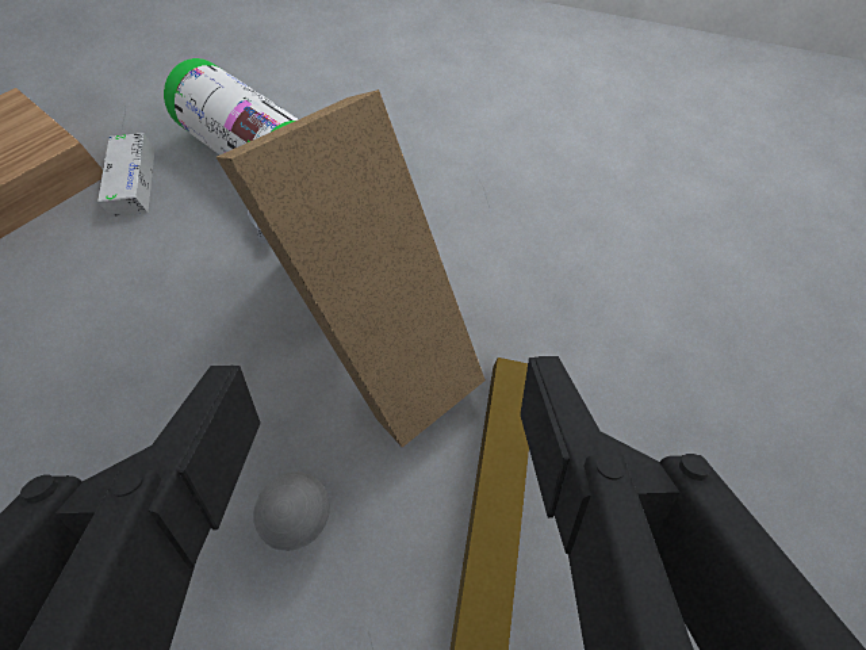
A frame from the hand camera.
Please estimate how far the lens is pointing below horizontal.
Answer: 64°
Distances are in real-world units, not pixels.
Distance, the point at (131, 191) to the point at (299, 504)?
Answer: 30.0 cm
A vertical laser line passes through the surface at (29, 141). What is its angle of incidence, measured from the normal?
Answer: 0°
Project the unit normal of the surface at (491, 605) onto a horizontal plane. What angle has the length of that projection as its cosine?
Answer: 90°
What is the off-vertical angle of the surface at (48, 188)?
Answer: 0°
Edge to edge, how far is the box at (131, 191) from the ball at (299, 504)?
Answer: 26.7 cm
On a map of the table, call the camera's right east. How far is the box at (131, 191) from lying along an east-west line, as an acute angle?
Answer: 78°
